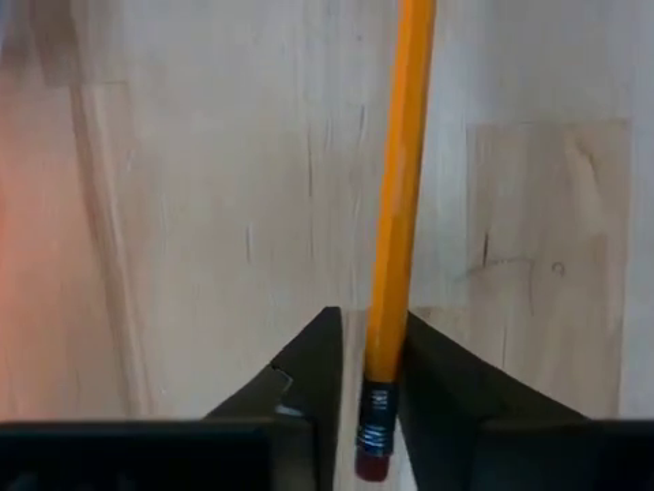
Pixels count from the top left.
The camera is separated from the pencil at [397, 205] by 8.3 centimetres.
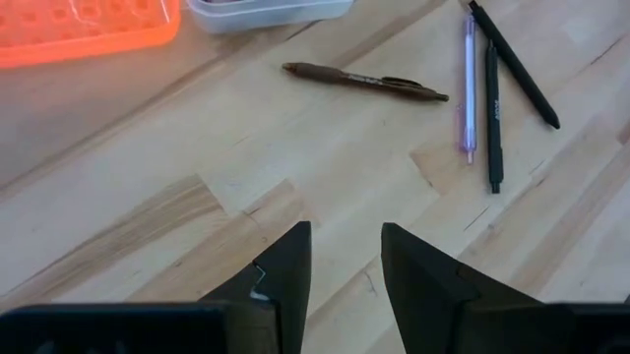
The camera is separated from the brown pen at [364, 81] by 26.5 centimetres.
